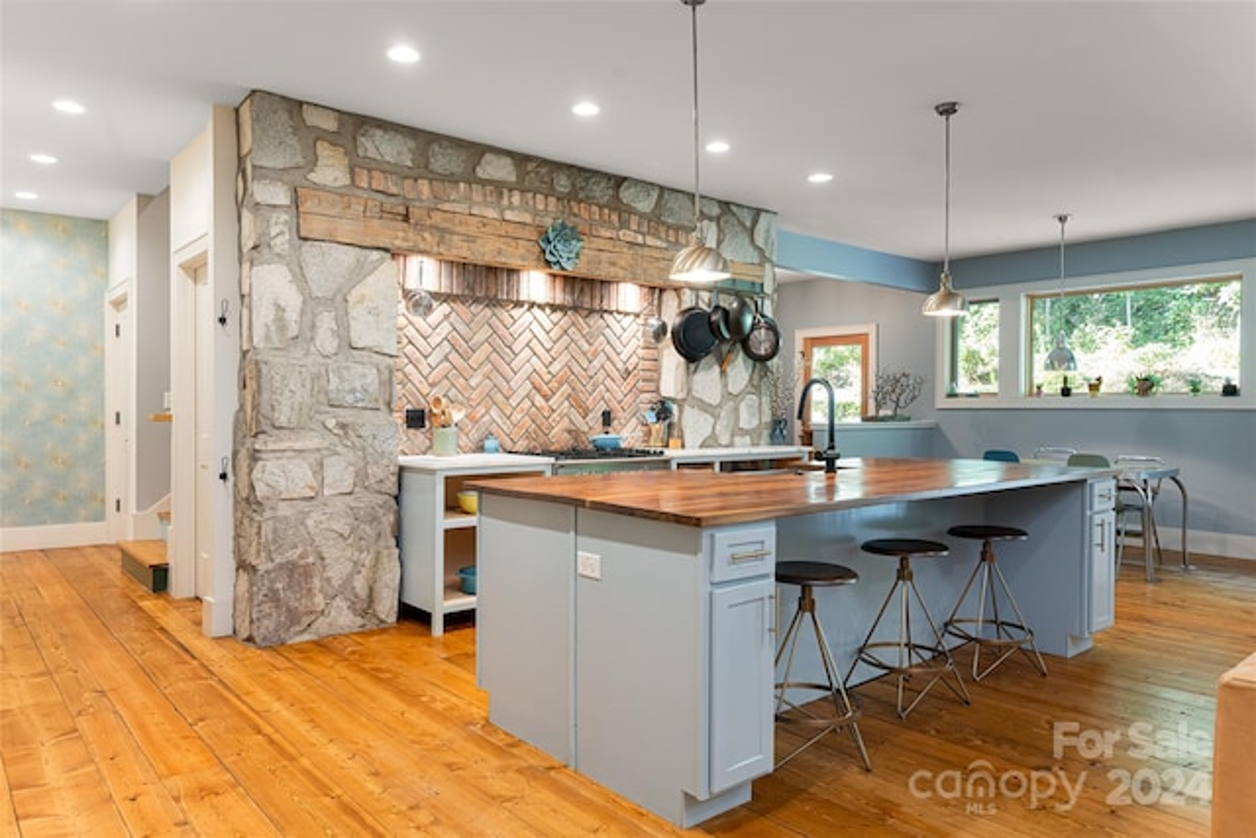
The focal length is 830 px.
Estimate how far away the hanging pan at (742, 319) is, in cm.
598.4
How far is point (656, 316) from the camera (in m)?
5.801
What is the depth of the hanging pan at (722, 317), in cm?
581.2
